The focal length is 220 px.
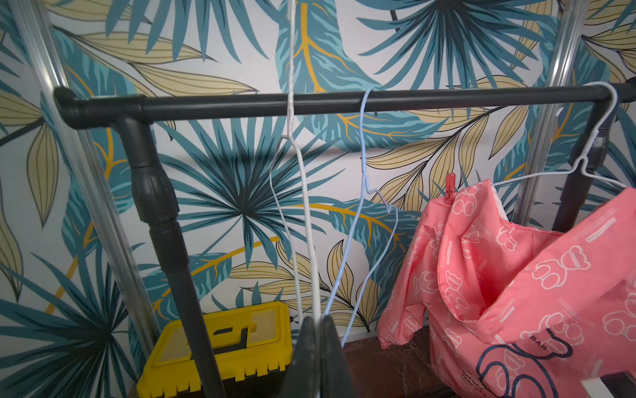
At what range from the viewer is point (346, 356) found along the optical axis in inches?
28.02

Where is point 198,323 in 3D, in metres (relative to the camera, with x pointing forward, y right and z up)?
(0.263, -0.140, -0.139)

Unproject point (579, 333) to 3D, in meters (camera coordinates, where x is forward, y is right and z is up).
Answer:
(0.355, 0.419, -0.203)

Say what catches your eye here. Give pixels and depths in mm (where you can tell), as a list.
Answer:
- bare white hanger (307,206)
- red-pink pin (450,189): 419 mm

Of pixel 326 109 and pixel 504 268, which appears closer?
pixel 326 109

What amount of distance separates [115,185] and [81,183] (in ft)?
0.18

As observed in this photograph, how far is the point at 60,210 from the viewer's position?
1.406ft

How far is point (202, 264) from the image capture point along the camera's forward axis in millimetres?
625

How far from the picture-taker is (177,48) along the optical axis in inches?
18.35

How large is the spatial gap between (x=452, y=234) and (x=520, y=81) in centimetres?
55.3

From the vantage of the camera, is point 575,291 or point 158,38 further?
point 158,38

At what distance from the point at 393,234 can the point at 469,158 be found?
0.33m

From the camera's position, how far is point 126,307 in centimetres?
57.5

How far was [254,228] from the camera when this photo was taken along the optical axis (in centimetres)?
62.6

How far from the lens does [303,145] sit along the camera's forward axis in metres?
0.59

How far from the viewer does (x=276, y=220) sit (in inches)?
24.94

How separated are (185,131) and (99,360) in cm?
50.5

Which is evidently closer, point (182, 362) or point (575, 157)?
point (575, 157)
